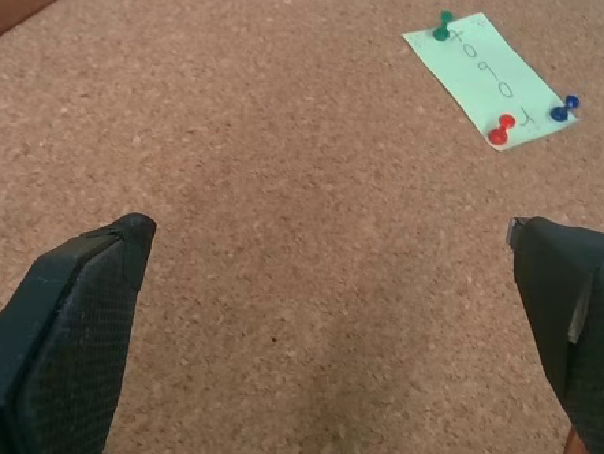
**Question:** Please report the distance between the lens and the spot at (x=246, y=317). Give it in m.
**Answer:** 0.173

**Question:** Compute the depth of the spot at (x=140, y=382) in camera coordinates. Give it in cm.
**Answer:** 15.8

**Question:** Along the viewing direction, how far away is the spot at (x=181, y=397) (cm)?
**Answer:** 15.8

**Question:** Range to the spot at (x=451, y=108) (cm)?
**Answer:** 23.5

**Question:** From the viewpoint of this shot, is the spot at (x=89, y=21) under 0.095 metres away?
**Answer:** no

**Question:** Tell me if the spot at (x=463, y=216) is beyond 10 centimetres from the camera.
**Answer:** yes

